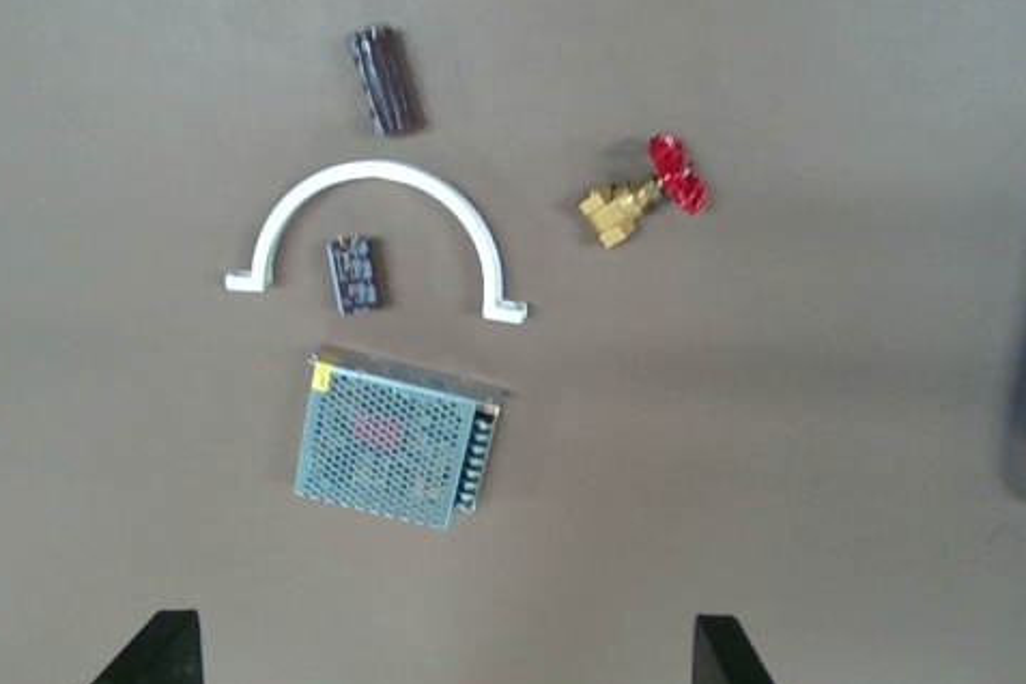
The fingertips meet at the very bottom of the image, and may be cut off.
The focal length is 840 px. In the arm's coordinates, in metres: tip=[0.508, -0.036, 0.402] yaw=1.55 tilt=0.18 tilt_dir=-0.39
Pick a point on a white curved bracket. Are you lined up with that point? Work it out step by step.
White curved bracket: at (257, 280)
Where the gripper would land: (522, 283)
Error right in the image ≈ -0.173 m
Error up in the image ≈ 0.007 m
Image right, in the arm's axes = (cos(yaw), sin(yaw)) = (cos(1.55), sin(1.55)) = (0.021, 1.000)
Image up, in the arm's axes = (-sin(yaw), cos(yaw)) = (-1.000, 0.021)
Move = error right × image right + error up × image up = -0.173 × (0.021, 1.000) + 0.007 × (-1.000, 0.021) = (-0.011, -0.173) m
Target = tip + move = (0.508, -0.036) + (-0.011, -0.173) = (0.497, -0.209) m
Length of the move = √((-0.011)² + (-0.173)²) = 0.173 m
Lined up (within 0.02 m)? 0.173 ≥ 0.02, so no
